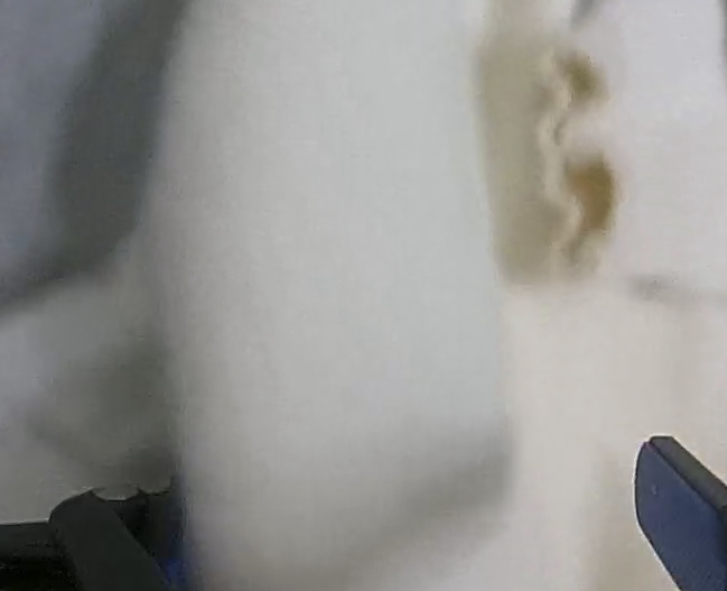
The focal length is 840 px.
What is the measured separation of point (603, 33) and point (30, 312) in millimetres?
153

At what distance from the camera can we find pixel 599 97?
20.1 centimetres

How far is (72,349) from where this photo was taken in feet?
0.494

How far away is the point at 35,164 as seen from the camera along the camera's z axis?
0.474 feet

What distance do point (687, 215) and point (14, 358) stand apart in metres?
0.194

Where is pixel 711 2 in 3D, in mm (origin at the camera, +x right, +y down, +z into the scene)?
(108, -92, 236)

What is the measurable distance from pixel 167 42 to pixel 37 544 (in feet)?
0.336

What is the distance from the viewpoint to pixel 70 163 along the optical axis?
0.149m

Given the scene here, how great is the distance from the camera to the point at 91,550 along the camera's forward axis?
0.089 metres

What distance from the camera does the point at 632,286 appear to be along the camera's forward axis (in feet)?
0.768

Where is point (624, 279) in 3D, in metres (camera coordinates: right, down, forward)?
(0.074, -0.004, 0.230)

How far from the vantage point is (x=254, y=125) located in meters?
0.144

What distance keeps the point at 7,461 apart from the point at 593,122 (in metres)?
0.155

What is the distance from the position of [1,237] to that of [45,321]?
0.018m

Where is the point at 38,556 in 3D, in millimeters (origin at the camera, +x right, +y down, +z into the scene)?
(-41, 32, 94)

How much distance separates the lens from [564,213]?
20.3 cm

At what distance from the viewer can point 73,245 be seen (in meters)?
0.151

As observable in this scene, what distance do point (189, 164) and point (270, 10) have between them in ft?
0.107
